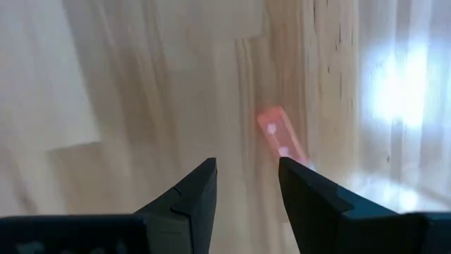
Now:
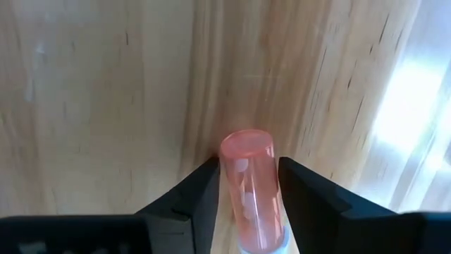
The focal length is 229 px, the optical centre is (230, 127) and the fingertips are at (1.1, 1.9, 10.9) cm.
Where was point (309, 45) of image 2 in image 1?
[297, 56]
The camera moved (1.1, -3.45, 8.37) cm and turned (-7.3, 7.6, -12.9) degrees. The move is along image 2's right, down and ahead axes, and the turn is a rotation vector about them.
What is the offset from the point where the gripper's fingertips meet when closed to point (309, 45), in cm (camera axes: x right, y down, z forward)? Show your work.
In image 1: (297, 56)
Lens distortion: small
With the camera's turn undone = (297, 56) rotated by (7.3, -7.6, 12.9) degrees = (285, 40)
Shift in x = 285 - 309 = -24 px
Pixels from centre = 285 - 230 = 55 px
Depth = (focal length * move right - pixels from centre * move ahead) / shift = (229 * 1.1 - 55 * 8.37) / (-24) = (251.9 - 460.35) / (-24) = -208.45 / (-24) = 8.7 cm
Right of the camera = (x - centre x) * depth / focal length = (309 - 230) * 8.7 / 229 = 3.0 cm
Down from the camera = (y - centre y) * depth / focal length = (45 - 127) * 8.7 / 229 = -3.1 cm
Offset = (right, down, depth) - fingertips = (3.0, -3.1, 8.7) - (1.1, 1.9, 10.9) = (1.9, -5.0, -2.2) cm
If I closed now, would that point be between the fingertips? no
